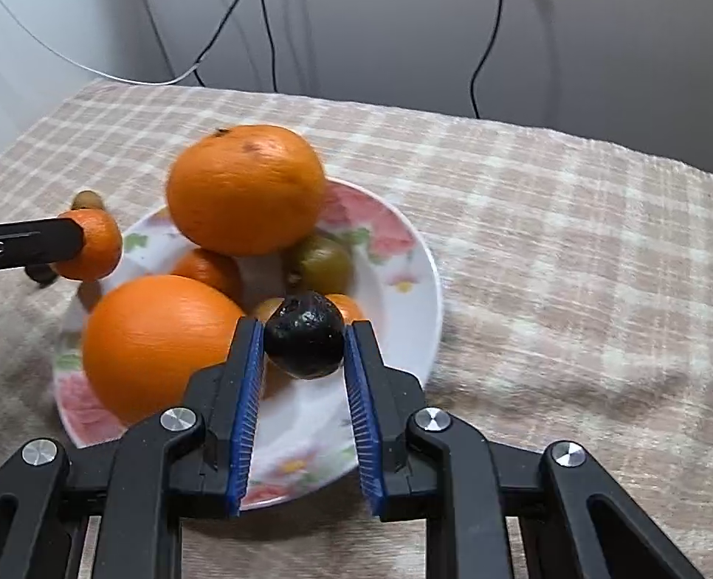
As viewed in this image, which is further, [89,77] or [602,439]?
[89,77]

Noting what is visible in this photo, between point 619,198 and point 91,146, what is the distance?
43.9 cm

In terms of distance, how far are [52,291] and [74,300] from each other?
0.074 m

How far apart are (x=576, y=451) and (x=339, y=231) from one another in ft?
0.558

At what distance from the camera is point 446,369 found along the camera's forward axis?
0.196m

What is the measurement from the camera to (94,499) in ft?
0.212

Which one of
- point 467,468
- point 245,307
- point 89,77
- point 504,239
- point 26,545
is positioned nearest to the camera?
point 26,545

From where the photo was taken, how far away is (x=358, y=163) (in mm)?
291

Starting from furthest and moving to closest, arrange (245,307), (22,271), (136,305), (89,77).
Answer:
(89,77) → (22,271) → (245,307) → (136,305)

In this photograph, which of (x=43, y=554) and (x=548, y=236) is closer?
(x=43, y=554)

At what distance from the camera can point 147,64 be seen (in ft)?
1.838

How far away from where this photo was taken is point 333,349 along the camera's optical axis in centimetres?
12.7

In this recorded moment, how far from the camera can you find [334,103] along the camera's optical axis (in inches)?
13.55

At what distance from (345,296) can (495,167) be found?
14.1cm

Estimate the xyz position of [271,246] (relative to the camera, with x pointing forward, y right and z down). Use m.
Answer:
(0.193, -0.036, -0.018)

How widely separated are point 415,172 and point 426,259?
0.104 meters

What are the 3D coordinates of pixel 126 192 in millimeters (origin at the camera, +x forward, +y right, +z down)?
(308, -174, -71)

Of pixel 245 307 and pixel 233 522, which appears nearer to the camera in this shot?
pixel 233 522

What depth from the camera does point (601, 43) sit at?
33.5cm

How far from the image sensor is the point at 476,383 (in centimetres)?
19.0

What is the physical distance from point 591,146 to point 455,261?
144 millimetres

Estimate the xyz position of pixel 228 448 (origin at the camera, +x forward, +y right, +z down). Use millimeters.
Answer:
(76, -22, 29)

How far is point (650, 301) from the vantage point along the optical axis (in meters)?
0.199
